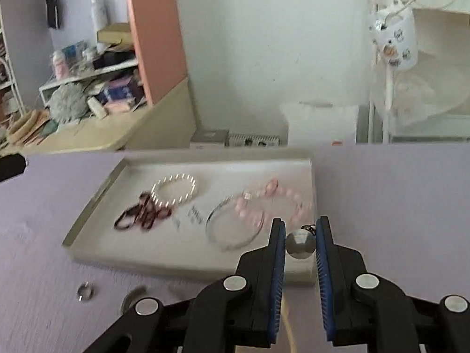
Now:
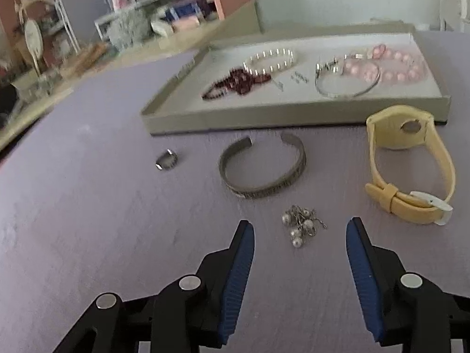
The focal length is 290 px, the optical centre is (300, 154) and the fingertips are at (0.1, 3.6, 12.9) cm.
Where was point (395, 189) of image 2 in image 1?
out of view
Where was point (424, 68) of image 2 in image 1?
[309, 212]
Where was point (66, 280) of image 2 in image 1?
out of view
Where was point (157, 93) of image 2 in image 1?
[76, 221]
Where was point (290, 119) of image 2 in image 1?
[178, 271]
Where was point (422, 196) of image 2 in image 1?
out of view
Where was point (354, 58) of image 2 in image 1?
[243, 199]
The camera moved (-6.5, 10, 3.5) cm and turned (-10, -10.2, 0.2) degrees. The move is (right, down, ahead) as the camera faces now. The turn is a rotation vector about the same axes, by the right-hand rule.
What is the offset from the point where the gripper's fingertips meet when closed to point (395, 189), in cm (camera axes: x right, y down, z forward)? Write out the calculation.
Same point in image 1: out of view, so can't triangulate
Estimated depth ≈ 15.9 cm
Right of the camera ≈ 5.4 cm
Down from the camera ≈ 2.0 cm
Offset = (right, down, depth) - fingertips = (5.4, 2.0, 15.9) - (0.1, 3.6, 12.9) = (5.3, -1.6, 3.0) cm
Is that point where the fingertips would close? no
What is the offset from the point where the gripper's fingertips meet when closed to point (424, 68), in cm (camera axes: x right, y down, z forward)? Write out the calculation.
Same point in image 1: (309, 212)
Lens distortion: too large to triangulate
Estimated depth ≈ 27.9 cm
Right of the camera ≈ 13.3 cm
Down from the camera ≈ -9.2 cm
Offset = (right, down, depth) - fingertips = (13.3, -9.2, 27.9) - (0.1, 3.6, 12.9) = (13.2, -12.8, 15.0) cm
Is that point where the fingertips would close? no
